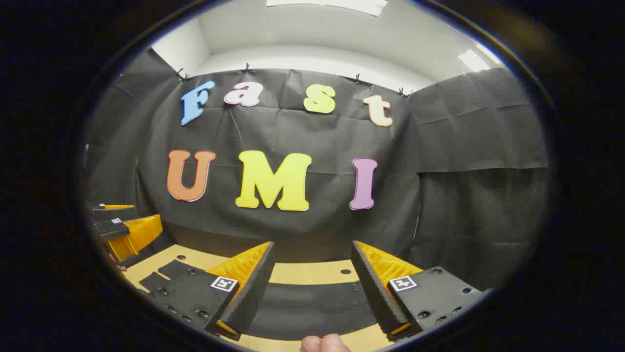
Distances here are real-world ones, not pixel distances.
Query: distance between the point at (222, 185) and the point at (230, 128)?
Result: Approximately 0.363 m.
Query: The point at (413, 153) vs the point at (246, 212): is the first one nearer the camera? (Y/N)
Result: N.
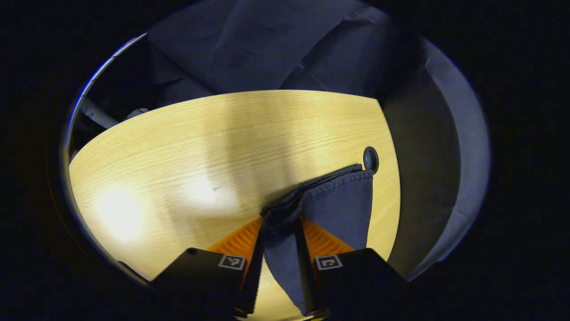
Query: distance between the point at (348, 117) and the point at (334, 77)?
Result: Approximately 0.268 m.
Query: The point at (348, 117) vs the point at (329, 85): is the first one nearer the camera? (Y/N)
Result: Y.
